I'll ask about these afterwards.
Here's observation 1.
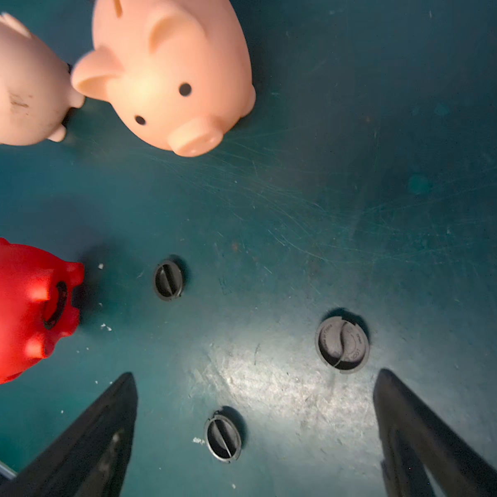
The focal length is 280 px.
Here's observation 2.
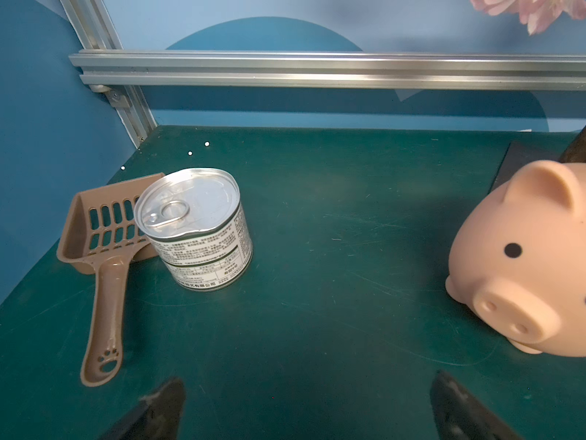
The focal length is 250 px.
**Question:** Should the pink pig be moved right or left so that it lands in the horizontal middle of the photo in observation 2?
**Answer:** Left

